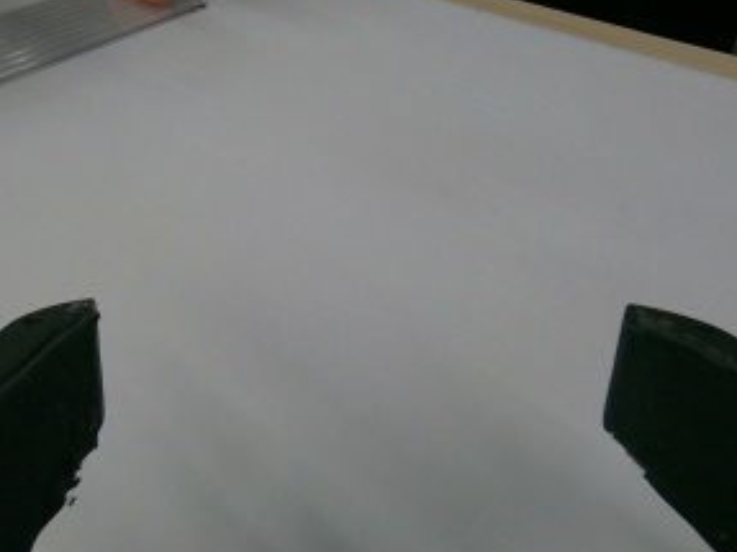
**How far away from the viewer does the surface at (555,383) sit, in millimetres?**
Maybe 189 mm.

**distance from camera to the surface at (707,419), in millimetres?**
Around 80 mm.

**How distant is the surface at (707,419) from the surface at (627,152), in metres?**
That's roughly 0.238 m.

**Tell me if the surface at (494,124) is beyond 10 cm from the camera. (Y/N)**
Y.

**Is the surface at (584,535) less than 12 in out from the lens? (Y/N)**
Y.

